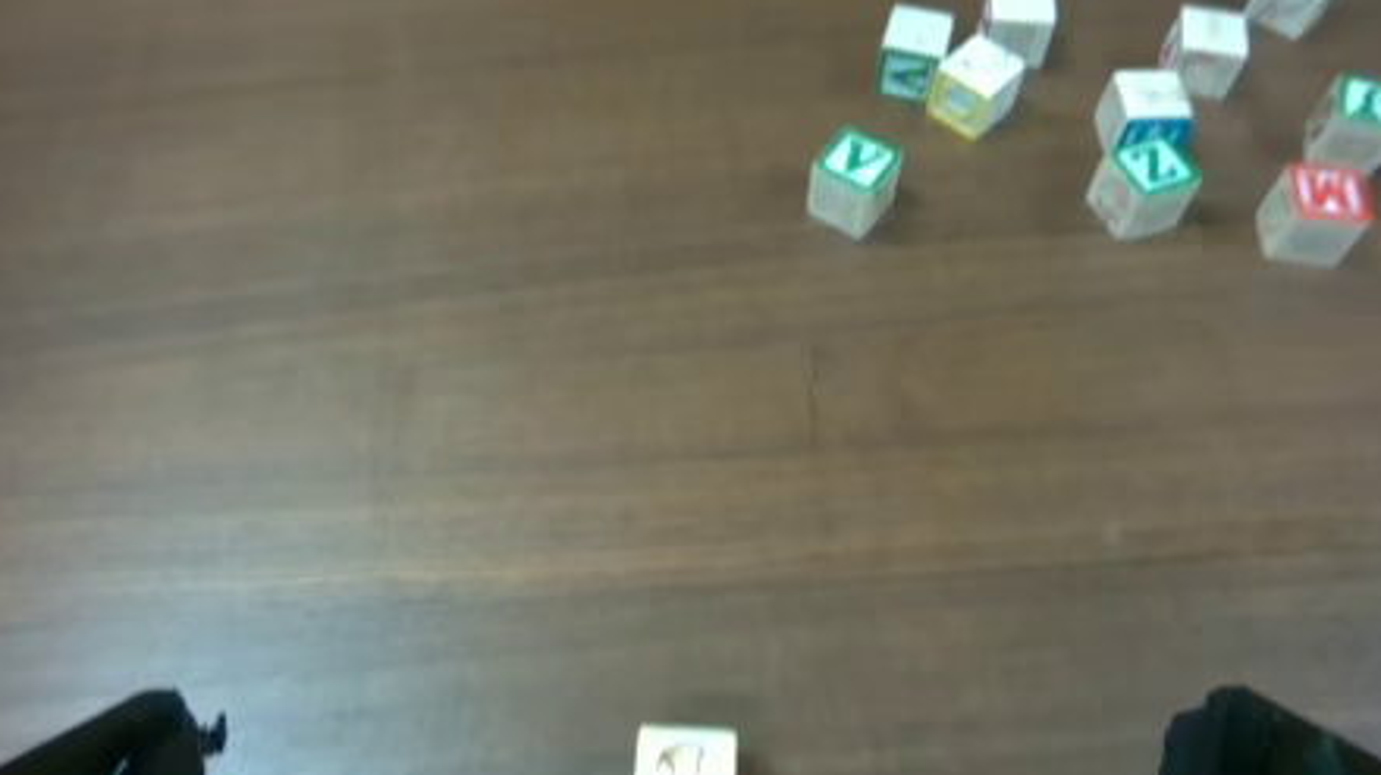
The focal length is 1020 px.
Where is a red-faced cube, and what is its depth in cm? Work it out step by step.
Position in the image: (1316, 214)
Endpoints: (1315, 164), (1315, 265)
Size in the image = 265 − 164 = 101 px
True size ≈ 4.3 cm
Distance = focal length × true size ÷ size in the image = 1020 × 4.3 ÷ 101 = 43.4 cm
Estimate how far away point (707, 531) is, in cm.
38.0
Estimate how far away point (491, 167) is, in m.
0.476
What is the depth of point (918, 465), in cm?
39.3
